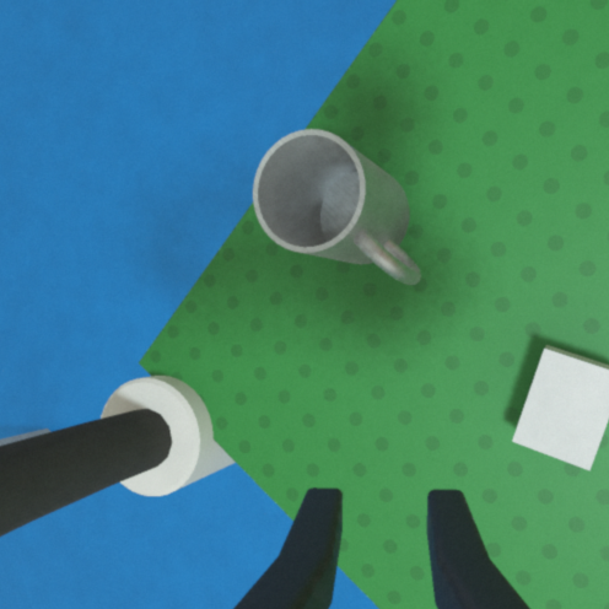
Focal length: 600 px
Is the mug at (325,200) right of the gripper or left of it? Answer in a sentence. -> With the gripper as reference, the mug at (325,200) sits to the left.
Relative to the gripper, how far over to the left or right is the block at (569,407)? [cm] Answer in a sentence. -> To be in line with the block at (569,407), the fingertips should slide 10.5 centimetres right.
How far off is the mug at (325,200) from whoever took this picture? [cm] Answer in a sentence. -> The distance between the camera and the mug at (325,200) comes out to 41.8 centimetres.
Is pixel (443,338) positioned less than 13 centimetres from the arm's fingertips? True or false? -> False
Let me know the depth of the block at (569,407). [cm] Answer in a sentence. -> The distance from the camera to the block at (569,407) is 34.5 centimetres.
